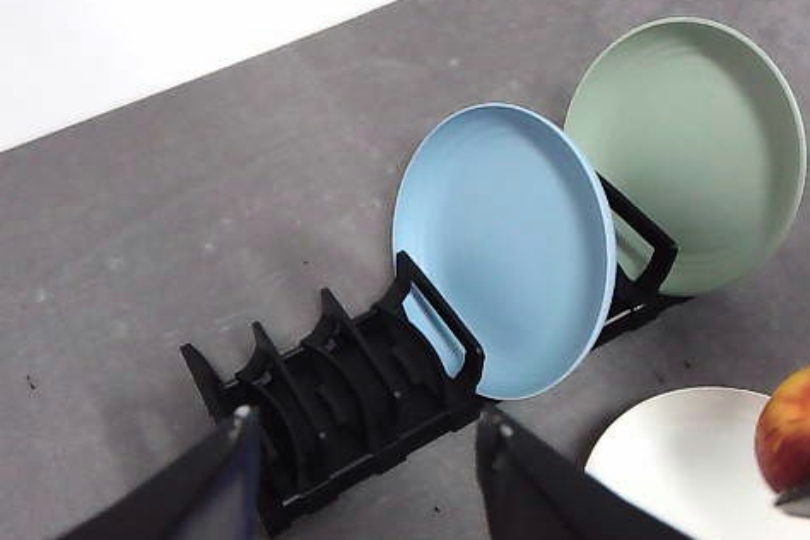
The rack seen at 340,397 lies ahead of the gripper tips, along the gripper axis, by 15 inches.
Relative to the end effector, the rack seen at 340,397 falls on the left.
